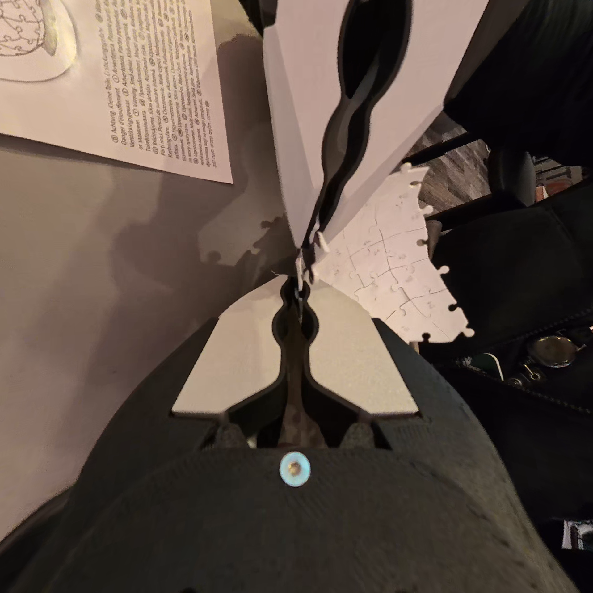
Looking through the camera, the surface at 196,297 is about 0.126 meters away.
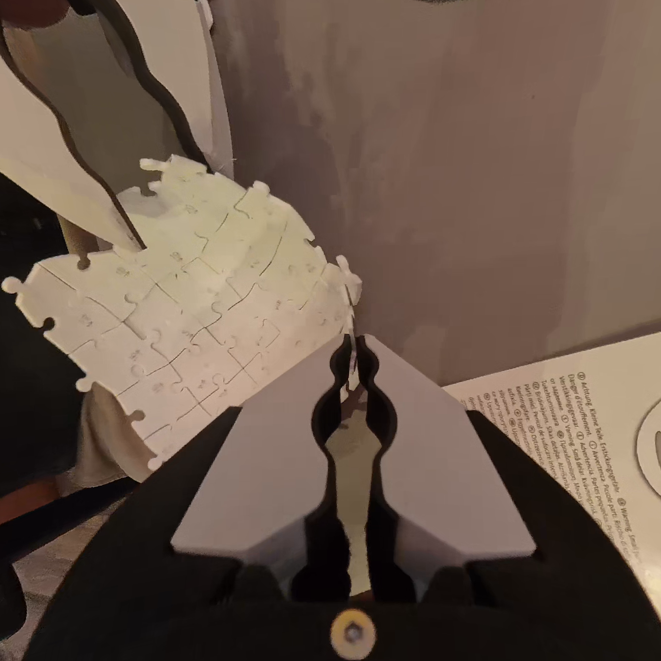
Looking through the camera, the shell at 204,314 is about 0.159 meters away.
